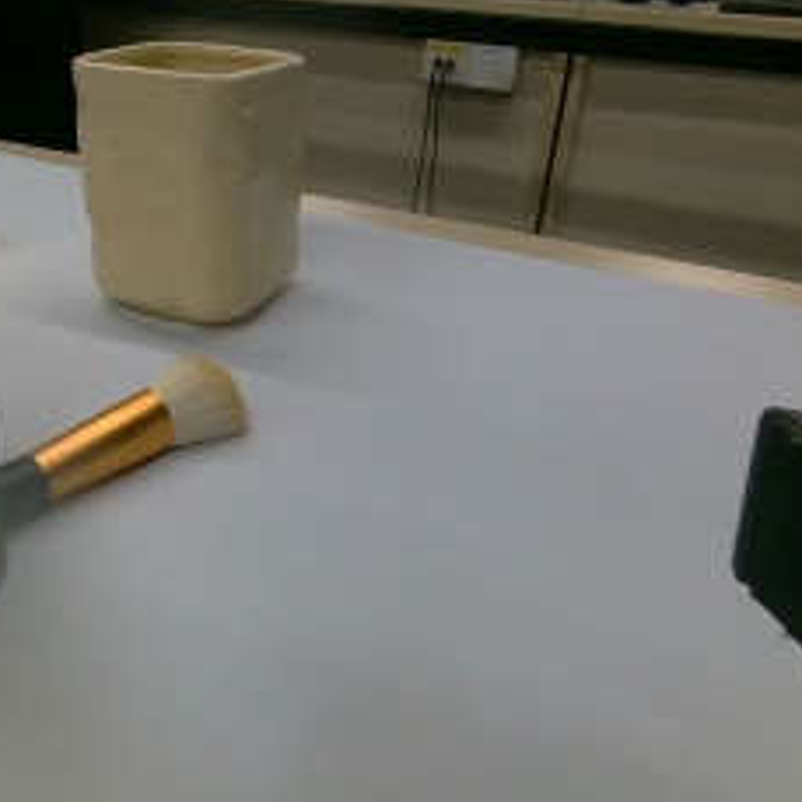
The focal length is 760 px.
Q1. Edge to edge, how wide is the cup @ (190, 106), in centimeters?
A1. 9.4 cm

